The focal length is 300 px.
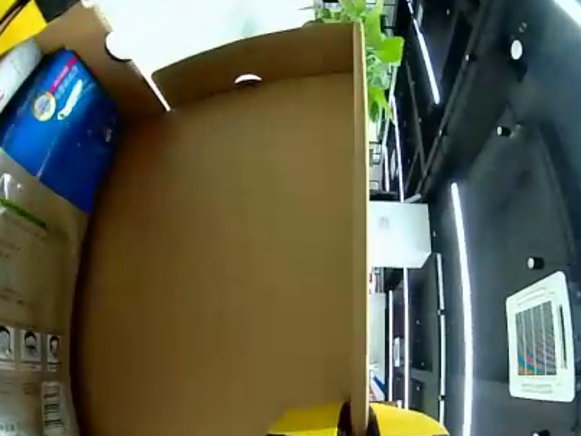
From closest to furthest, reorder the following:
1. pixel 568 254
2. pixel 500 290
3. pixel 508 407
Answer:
pixel 568 254
pixel 508 407
pixel 500 290

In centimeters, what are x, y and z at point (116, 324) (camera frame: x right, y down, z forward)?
(-11.4, 6.0, 16.3)

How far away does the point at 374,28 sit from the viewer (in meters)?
0.497

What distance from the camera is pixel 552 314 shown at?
1584 millimetres

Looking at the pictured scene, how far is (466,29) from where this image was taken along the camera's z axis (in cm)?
324.3

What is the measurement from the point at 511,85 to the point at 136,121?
356.4 cm

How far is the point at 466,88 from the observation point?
11.266ft

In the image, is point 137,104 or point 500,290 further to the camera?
point 500,290

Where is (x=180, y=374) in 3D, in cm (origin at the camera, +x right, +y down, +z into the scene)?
(-6.1, 7.8, 13.8)

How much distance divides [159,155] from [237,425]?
0.184 meters

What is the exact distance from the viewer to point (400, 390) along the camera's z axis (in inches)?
194.54

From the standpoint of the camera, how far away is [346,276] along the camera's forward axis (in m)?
0.136

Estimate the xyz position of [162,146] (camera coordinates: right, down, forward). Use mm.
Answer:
(-98, -56, 212)

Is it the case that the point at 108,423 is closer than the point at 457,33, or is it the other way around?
the point at 108,423

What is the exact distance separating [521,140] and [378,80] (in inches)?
109.05

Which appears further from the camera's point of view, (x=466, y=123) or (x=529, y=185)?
(x=466, y=123)

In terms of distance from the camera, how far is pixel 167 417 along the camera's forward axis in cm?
12.9

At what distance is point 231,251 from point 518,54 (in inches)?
141.05

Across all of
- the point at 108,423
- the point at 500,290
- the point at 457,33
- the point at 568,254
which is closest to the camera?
the point at 108,423

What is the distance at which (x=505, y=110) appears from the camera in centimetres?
259.7

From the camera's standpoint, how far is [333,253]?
5.60 inches

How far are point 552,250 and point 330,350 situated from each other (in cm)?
269.1

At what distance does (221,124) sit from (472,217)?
3.898 meters
